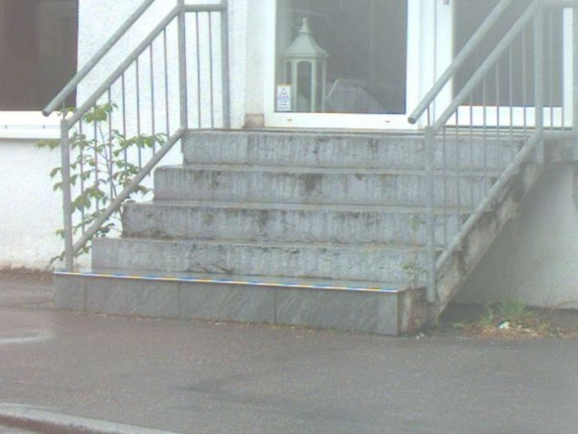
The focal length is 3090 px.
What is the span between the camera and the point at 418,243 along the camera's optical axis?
15.7m

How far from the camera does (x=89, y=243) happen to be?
60.5 ft

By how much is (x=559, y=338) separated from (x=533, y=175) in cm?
95

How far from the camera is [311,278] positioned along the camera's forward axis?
1582 centimetres

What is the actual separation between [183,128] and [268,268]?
2203 millimetres

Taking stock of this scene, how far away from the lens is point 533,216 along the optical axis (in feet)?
51.9

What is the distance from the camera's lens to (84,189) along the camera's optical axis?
16.8 metres

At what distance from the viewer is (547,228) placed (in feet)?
54.3

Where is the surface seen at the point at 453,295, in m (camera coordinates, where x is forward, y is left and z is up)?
(15.19, -0.81, -0.38)

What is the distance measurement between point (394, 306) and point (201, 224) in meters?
1.72

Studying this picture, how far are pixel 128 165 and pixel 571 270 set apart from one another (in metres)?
2.97

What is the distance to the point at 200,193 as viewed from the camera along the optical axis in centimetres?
1691

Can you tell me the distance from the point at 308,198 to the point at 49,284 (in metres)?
2.58

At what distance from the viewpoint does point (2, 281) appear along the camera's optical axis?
18.6 meters

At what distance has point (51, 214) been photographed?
60.9ft

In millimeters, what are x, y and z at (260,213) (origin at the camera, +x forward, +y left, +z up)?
(16261, 151, 18)

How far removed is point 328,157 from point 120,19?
212cm

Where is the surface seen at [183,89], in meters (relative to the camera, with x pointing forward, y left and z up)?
(17.96, 0.61, 0.73)
